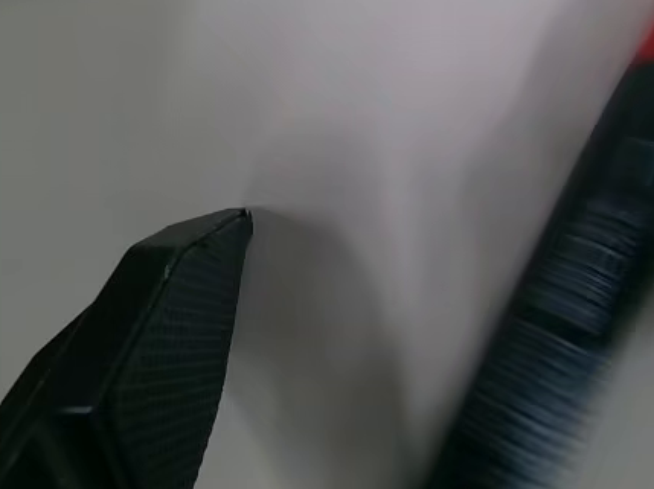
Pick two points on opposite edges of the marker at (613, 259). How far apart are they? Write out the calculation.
Physical size ≈ 1.7 cm
Endpoints: (546, 227), (651, 278)
Size in pixels = sqrt((651 - 546)^2 + (278 - 227)^2) = 117 px
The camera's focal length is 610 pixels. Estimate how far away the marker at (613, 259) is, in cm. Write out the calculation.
Depth = focal length * physical size / size in pixels = 610 * 1.7 / 117 = 8.9 cm
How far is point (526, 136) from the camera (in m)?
0.10
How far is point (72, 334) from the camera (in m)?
0.06
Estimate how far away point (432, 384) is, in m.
0.10
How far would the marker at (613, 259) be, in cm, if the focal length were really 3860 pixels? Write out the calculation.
Depth = focal length * physical size / size in pixels = 3860 * 1.7 / 117 = 56.1 cm
